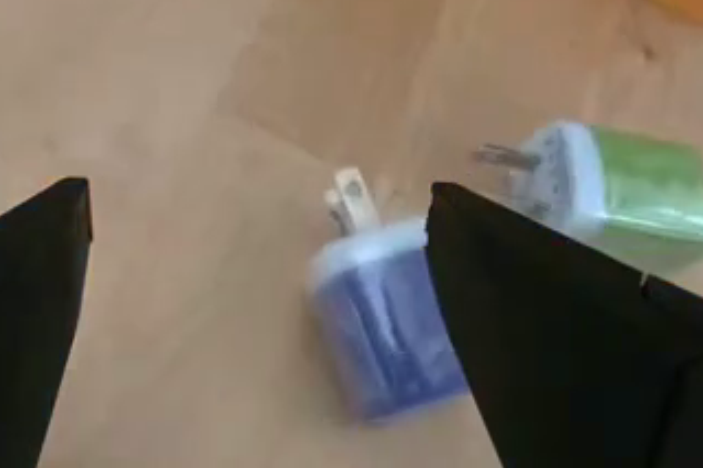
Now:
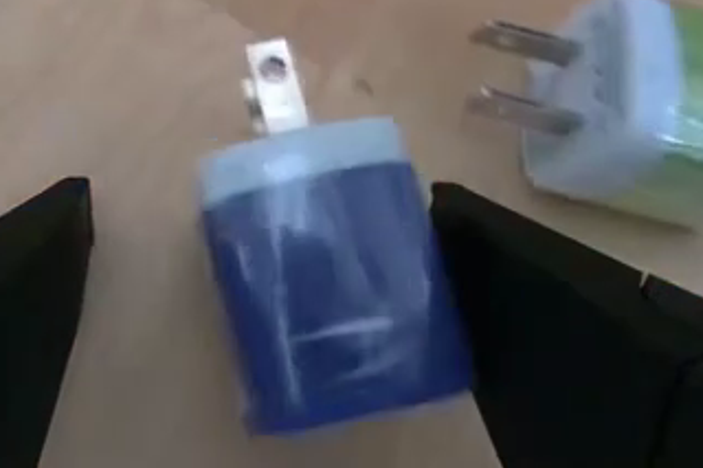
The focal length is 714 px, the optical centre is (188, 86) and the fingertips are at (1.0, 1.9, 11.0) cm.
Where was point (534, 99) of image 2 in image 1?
[515, 195]
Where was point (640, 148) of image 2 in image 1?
[585, 222]
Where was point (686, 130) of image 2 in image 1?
[611, 209]
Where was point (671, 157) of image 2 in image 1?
[605, 226]
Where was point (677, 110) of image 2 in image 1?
[603, 197]
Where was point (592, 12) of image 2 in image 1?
[544, 135]
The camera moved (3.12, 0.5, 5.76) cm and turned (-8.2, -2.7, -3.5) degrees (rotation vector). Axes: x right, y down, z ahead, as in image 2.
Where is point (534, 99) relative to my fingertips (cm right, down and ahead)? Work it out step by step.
Match in image 1: (515, 195)
Lens distortion: small, but the shift is too small to rely on once the turn is undone
Depth by eye ≈ 12.6 cm
Right of the camera = (x - centre x) * depth / focal length = (534 - 188) * 12.6 / 714 = 6.1 cm
Down from the camera = (y - centre y) * depth / focal length = (99 - 86) * 12.6 / 714 = 0.2 cm
Offset = (right, down, depth) - fingertips = (6.1, 0.2, 12.6) - (1.0, 1.9, 11.0) = (5.1, -1.7, 1.6) cm
Between the fingers? no
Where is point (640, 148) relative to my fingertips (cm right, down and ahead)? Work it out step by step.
Match in image 1: (585, 222)
Lens distortion: small, but the shift is too small to rely on once the turn is undone
Depth by eye ≈ 10.1 cm
Right of the camera = (x - centre x) * depth / focal length = (640 - 188) * 10.1 / 714 = 6.4 cm
Down from the camera = (y - centre y) * depth / focal length = (148 - 86) * 10.1 / 714 = 0.9 cm
Offset = (right, down, depth) - fingertips = (6.4, 0.9, 10.1) - (1.0, 1.9, 11.0) = (5.4, -1.0, -0.9) cm
Between the fingers? no
